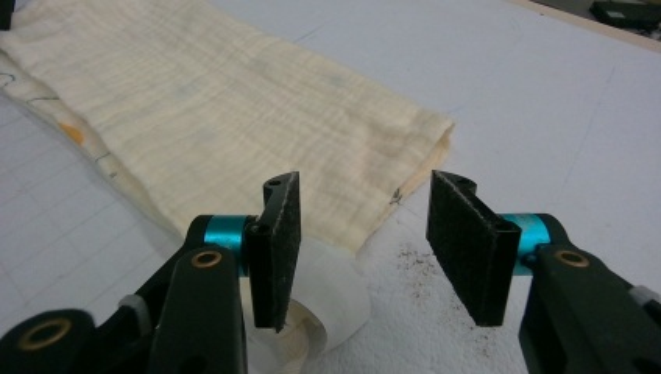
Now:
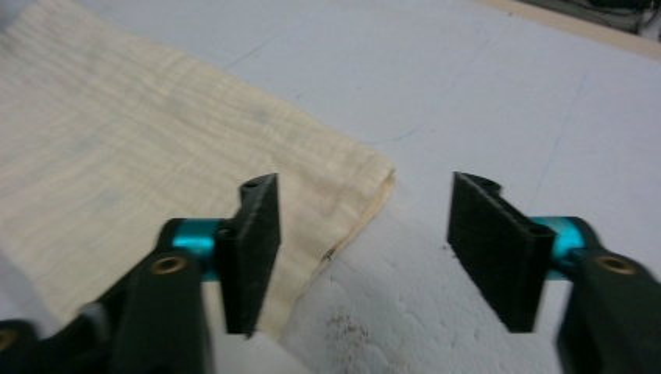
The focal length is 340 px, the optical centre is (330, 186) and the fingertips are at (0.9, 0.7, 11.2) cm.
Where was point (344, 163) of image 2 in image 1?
[410, 123]
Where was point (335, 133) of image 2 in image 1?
[403, 98]
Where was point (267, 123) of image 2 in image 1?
[342, 86]
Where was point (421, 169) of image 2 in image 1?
[471, 135]
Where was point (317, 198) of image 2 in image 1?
[385, 143]
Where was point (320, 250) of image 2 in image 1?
[392, 186]
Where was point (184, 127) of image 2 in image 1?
[267, 82]
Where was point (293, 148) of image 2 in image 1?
[365, 106]
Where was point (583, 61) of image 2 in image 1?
[609, 57]
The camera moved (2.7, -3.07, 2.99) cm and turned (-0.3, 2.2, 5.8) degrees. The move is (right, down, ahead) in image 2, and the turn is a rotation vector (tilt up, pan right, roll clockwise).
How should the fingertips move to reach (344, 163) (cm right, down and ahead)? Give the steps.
Same point in image 1: (410, 123)
Lens distortion: small
With the camera's turn undone = (410, 123) rotated by (0.3, -2.2, -5.8) degrees = (390, 115)
Parallax in y = 115 − 163 = -48 px
Pixels from centre = 115 − 186 = -71 px
Depth = (focal length × move down − pixels from centre × move ahead) / parallax = (340 × (-3.07) − (-71) × 2.99) / (-48) = (-1043.8 − (-212.29)) / (-48) = -831.51 / (-48) = 17.3 cm
Right of the camera = (x − centre x) × depth / focal length = (344 − 330) × 17.3 / 340 = 0.7 cm
Down from the camera = (y − centre y) × depth / focal length = (163 − 186) × 17.3 / 340 = -1.2 cm
Offset = (right, down, depth) − fingertips = (0.7, -1.2, 17.3) − (0.9, 0.7, 11.2) = (-0.2, -1.9, 6.1) cm
If I closed now, would that point be between the fingertips? no
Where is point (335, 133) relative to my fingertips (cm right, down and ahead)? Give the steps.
Same point in image 1: (403, 98)
Lens distortion: small
With the camera's turn undone = (403, 98) rotated by (0.3, -2.2, -5.8) degrees = (380, 90)
Parallax in x = 380 − 335 = 45 px
Pixels from centre = 380 − 330 = 50 px
Depth = (focal length × move right − pixels from centre × move ahead) / parallax = (340 × 2.7 − 50 × 2.99) / 45 = (918 − 149.5) / 45 = 768.5 / 45 = 17.1 cm
Right of the camera = (x − centre x) × depth / focal length = (335 − 330) × 17.1 / 340 = 0.3 cm
Down from the camera = (y − centre y) × depth / focal length = (133 − 186) × 17.1 / 340 = -2.7 cm
Offset = (right, down, depth) − fingertips = (0.3, -2.7, 17.1) − (0.9, 0.7, 11.2) = (-0.6, -3.4, 5.9) cm
If I closed now, would that point be between the fingertips? no
